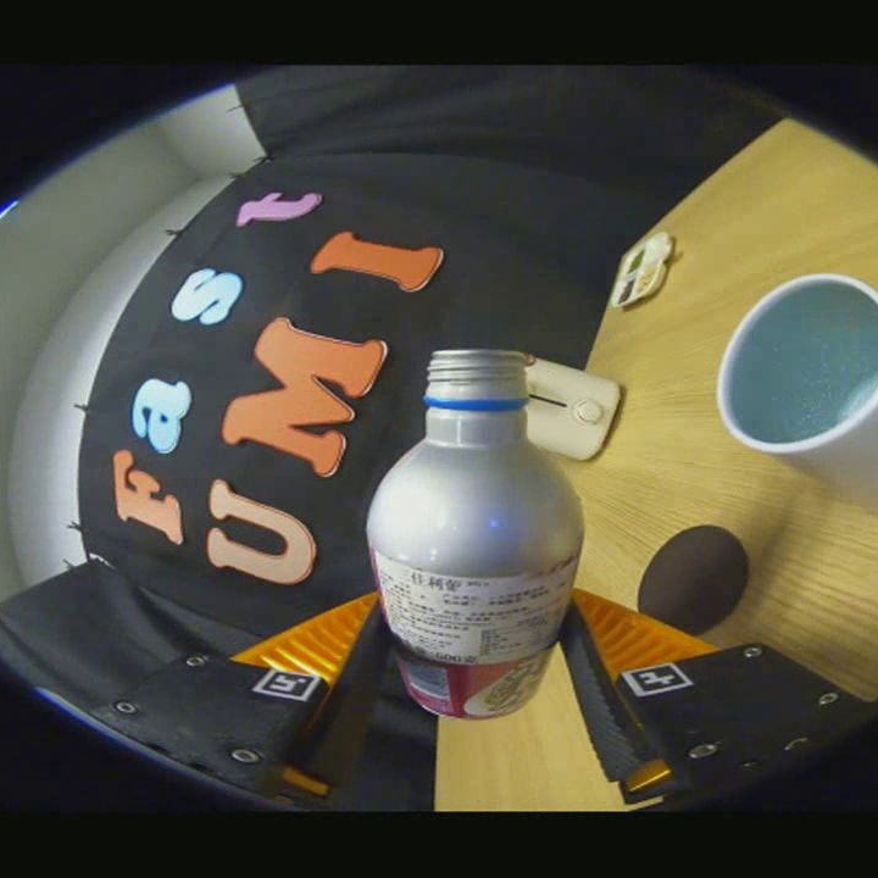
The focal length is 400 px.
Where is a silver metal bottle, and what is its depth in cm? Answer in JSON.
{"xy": [474, 512], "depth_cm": 9.7}
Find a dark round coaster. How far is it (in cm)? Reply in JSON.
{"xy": [693, 578], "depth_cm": 23.1}
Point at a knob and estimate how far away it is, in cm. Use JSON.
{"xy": [587, 412], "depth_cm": 44.9}
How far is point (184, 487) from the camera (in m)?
0.822
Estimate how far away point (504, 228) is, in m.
0.710
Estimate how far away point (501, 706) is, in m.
0.122
